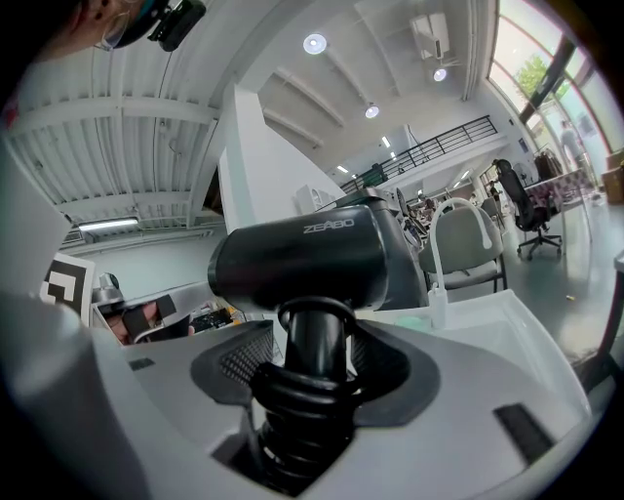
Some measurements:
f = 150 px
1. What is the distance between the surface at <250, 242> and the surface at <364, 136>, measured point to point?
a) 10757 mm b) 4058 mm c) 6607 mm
c) 6607 mm
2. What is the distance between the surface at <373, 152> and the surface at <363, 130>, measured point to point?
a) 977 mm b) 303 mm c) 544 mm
a) 977 mm
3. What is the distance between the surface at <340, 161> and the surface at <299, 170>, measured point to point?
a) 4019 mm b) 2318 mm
a) 4019 mm
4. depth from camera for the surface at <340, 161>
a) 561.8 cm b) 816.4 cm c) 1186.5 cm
a) 561.8 cm
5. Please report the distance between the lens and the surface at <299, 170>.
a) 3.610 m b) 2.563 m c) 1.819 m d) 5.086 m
b) 2.563 m
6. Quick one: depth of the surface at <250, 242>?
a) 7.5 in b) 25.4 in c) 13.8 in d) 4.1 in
d) 4.1 in
